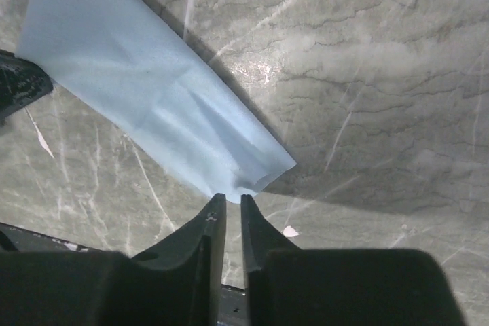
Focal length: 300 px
sideways offset of the light blue cloth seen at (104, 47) from fingertips (cm) = left by 5
axial distance tip to the light blue cloth (cm) = 3
